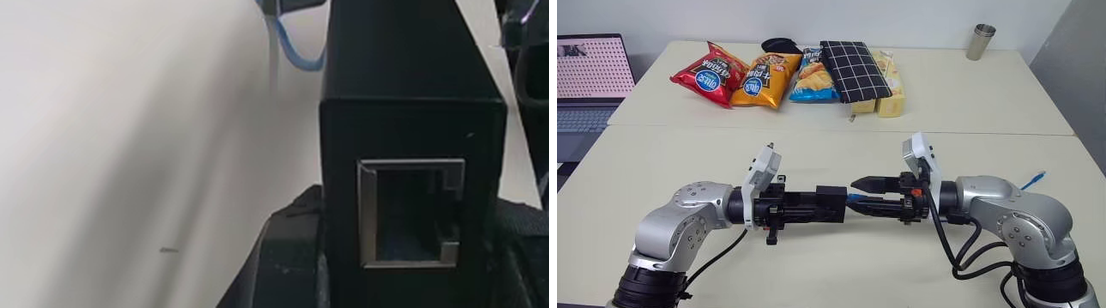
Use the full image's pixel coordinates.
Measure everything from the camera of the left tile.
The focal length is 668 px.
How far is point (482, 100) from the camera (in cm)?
7.5
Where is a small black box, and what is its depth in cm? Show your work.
Location: (408, 236)
Opposite edges: (325, 227), (489, 227)
Size in pixels = 489 - 325 = 164 px
Real size: about 1.9 cm
Distance from the camera = focal length * real size / size in pixels = 668 * 1.9 / 164 = 7.7 cm
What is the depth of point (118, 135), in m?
0.262
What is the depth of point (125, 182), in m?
0.244
